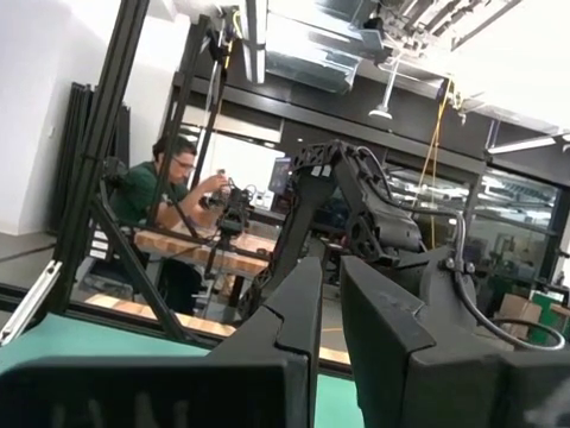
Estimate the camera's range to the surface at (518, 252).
535.3cm

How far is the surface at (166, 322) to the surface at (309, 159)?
49.6cm

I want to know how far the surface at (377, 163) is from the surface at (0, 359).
67.1cm

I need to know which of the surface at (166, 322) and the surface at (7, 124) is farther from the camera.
The surface at (7, 124)

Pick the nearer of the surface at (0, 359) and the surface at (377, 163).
The surface at (377, 163)

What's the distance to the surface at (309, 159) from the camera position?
63.0cm

